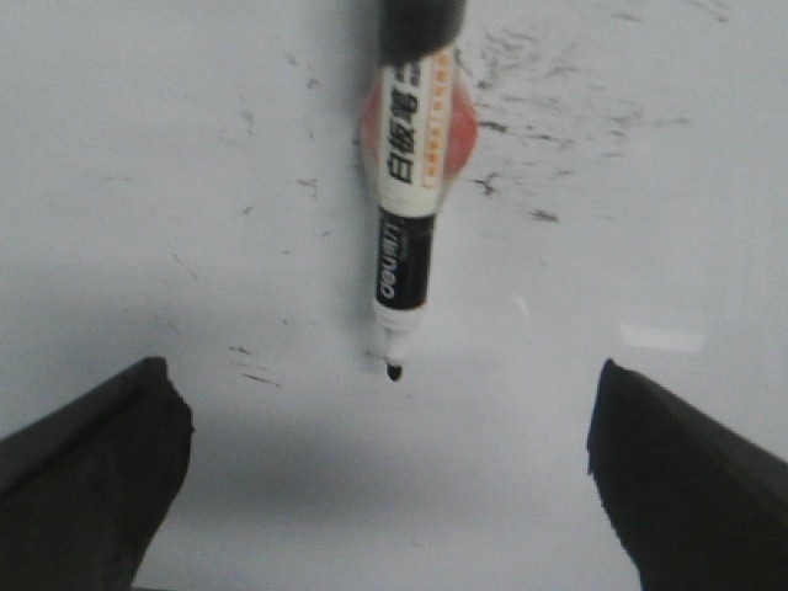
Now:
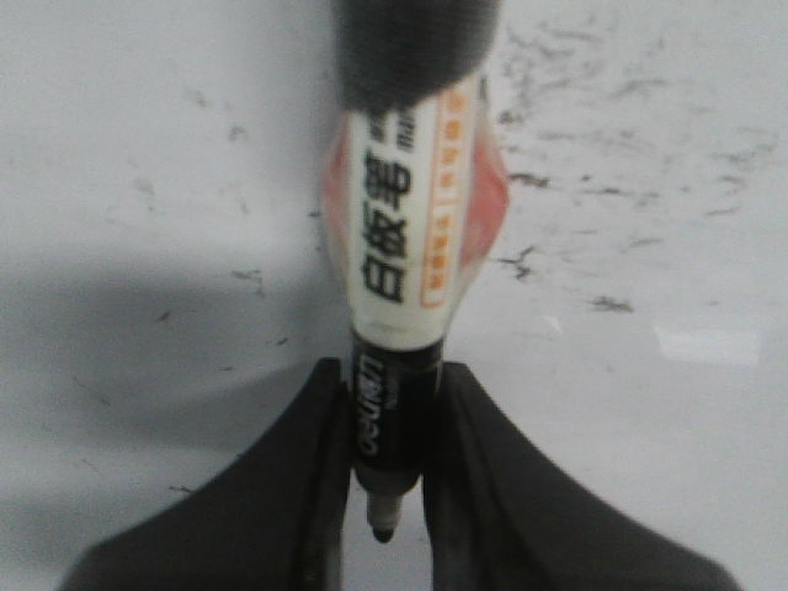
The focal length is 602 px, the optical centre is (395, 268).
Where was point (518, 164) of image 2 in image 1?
[488, 115]
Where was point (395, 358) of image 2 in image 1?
[407, 223]
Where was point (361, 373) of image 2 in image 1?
[384, 237]
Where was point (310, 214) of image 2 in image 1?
[353, 142]
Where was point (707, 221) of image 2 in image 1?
[603, 160]
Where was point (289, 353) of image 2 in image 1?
[329, 242]
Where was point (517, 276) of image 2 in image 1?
[485, 192]
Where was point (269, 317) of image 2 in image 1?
[318, 214]
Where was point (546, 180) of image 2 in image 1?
[505, 127]
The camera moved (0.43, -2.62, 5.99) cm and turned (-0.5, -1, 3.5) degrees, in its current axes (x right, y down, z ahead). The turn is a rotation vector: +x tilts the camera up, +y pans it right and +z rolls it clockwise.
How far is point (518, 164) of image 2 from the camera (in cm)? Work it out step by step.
Same point in image 1: (488, 115)
Lens distortion: small
With the camera's turn undone = (488, 115) rotated by (0.5, 1, -3.5) degrees = (489, 103)
Shift in y = 103 - 164 = -61 px
Pixels from centre = 103 - 268 = -165 px
Depth = (focal length × move down - pixels from centre × move ahead) / shift = (602 × (-2.62) - (-165) × 5.99) / (-61) = (-1577.24 - (-988.35)) / (-61) = -588.89 / (-61) = 9.7 cm
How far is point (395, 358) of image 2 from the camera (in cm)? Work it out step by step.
Same point in image 1: (407, 223)
Lens distortion: small
With the camera's turn undone = (407, 223) rotated by (0.5, 1, -3.5) degrees = (415, 217)
Shift in y = 217 - 358 = -141 px
Pixels from centre = 217 - 268 = -51 px
Depth = (focal length × move down - pixels from centre × move ahead) / shift = (602 × (-2.62) - (-51) × 5.99) / (-141) = (-1577.24 - (-305.49)) / (-141) = -1271.75 / (-141) = 9.0 cm
